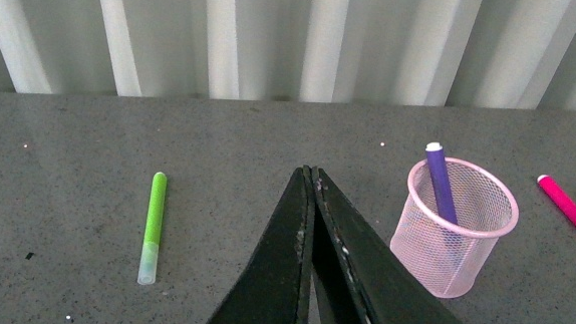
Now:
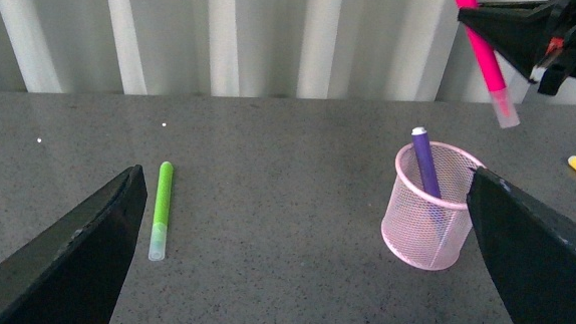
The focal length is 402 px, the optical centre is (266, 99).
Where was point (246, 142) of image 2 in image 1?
[245, 150]
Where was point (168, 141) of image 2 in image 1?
[162, 149]
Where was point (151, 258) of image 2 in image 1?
[140, 282]
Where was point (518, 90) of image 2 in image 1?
[533, 96]
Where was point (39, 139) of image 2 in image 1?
[25, 145]
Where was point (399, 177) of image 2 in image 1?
[412, 197]
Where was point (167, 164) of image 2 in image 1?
[160, 174]
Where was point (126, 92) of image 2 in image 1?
[120, 94]
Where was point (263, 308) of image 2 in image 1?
out of view
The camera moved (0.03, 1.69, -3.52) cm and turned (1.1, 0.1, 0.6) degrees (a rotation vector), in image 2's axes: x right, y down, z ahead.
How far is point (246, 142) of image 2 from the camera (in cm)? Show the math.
Match in image 1: (245, 150)
Lens distortion: small
Without the rotation = (245, 150) rotated by (-1.1, -0.1, -0.6) degrees = (245, 158)
Disparity in y = 158 - 142 = 16 px
Pixels from centre = 158 - 99 = 59 px
Depth = (focal length · move down - pixels from centre · move ahead) / disparity = (402 · 1.69 - 59 · (-3.52)) / 16 = (679.38 - (-207.68)) / 16 = 887.06 / 16 = 55.4 cm
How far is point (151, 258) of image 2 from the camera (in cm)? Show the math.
Match in image 1: (140, 282)
Lens distortion: small
Without the rotation = (140, 282) rotated by (-1.1, -0.1, -0.6) degrees = (140, 293)
Disparity in y = 293 - 258 = 35 px
Pixels from centre = 293 - 99 = 194 px
Depth = (focal length · move down - pixels from centre · move ahead) / disparity = (402 · 1.69 - 194 · (-3.52)) / 35 = (679.38 - (-682.88)) / 35 = 1362.26 / 35 = 38.9 cm
